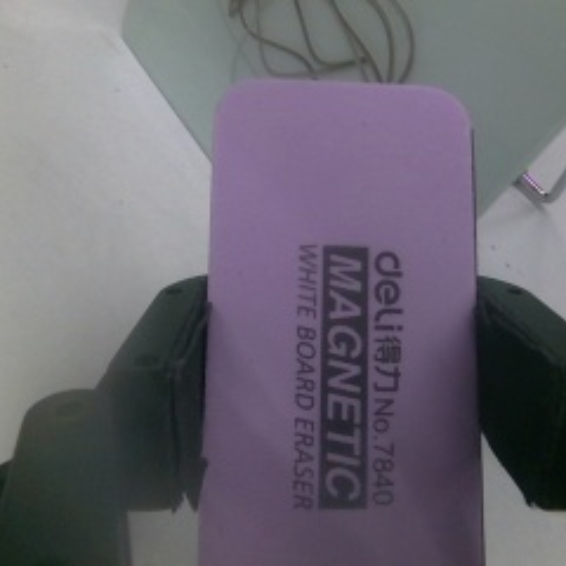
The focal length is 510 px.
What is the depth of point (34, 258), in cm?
19.2
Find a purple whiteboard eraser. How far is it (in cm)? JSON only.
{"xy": [343, 486], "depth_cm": 7.7}
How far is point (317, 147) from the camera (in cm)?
8.3
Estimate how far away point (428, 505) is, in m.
0.077
